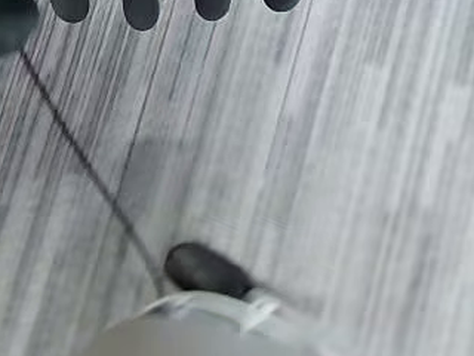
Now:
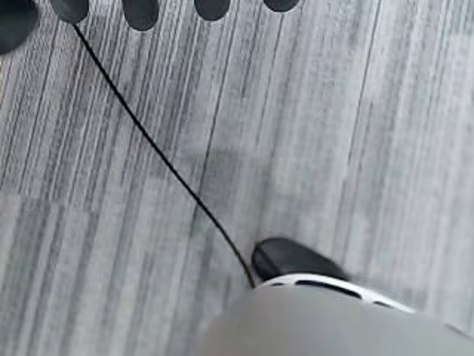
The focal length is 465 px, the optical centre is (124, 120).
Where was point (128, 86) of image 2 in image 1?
[51, 75]
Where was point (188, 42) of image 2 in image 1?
[119, 37]
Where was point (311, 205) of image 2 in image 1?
[227, 212]
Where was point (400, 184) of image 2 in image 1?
[308, 198]
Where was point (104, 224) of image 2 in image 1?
[17, 219]
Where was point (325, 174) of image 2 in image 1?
[241, 183]
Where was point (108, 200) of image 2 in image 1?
[20, 194]
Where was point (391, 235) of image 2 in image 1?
[296, 246]
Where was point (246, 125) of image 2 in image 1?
[172, 129]
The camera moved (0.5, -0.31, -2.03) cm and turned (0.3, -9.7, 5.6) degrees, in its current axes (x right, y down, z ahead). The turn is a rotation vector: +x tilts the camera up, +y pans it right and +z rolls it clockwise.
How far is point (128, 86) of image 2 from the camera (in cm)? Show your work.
In image 1: (51, 75)
Lens distortion: small
With the camera's turn undone = (51, 75) rotated by (-0.3, 9.7, -5.6) degrees = (126, 81)
Disparity in y = 81 - 86 = -5 px, too small to triangulate
Estimated depth: about 64.7 cm
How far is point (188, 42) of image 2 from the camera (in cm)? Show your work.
In image 1: (119, 37)
Lens distortion: small
With the camera's turn undone = (119, 37) rotated by (-0.3, 9.7, -5.6) degrees = (190, 36)
Disparity in y = 36 - 42 = -6 px, too small to triangulate
Estimated depth: about 63.2 cm
